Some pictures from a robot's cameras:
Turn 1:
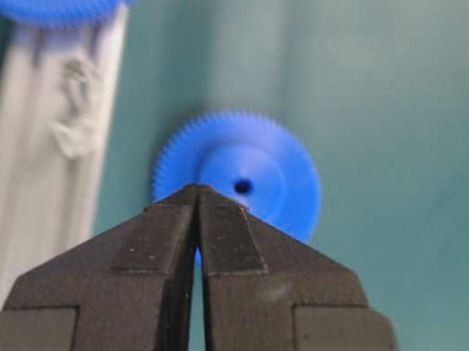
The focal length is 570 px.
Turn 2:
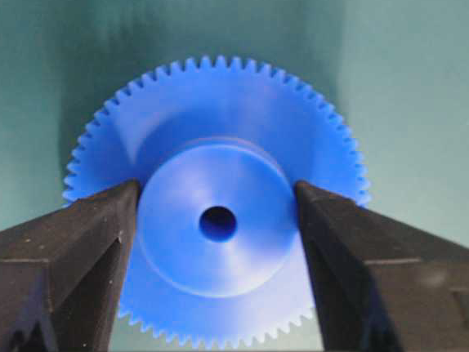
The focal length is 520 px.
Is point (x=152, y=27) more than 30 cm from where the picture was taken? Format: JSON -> {"estimate": false}
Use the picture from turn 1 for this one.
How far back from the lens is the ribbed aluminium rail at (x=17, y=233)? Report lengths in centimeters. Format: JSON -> {"estimate_cm": 33.0}
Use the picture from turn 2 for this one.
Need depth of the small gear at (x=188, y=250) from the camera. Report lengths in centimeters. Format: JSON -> {"estimate_cm": 15.8}
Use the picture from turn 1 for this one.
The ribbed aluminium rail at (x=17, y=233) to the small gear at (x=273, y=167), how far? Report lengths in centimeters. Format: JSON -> {"estimate_cm": 15.7}
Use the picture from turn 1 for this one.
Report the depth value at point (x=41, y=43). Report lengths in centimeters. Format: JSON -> {"estimate_cm": 34.7}
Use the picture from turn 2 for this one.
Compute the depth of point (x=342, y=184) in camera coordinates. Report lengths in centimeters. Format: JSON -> {"estimate_cm": 16.4}
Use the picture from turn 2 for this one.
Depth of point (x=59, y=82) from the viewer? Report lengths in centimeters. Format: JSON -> {"estimate_cm": 15.6}
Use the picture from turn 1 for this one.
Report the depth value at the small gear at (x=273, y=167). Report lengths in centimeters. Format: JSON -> {"estimate_cm": 34.4}
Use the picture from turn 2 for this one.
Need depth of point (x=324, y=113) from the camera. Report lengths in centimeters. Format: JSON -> {"estimate_cm": 15.9}
